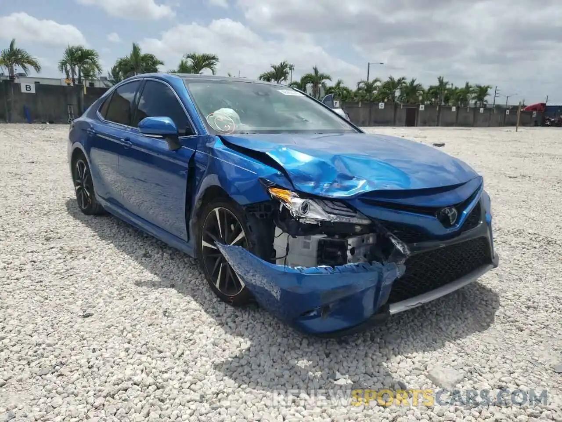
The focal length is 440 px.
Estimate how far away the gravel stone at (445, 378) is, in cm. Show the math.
Opposite edges: (428, 372), (463, 378)
Actual size ≈ 19.1 cm
Size in pixels = √((463 − 428)² + (378 − 372)²) = 36 px
Depth = focal length × actual size ÷ size in pixels = 440 × 19.1 ÷ 36 = 233.4 cm
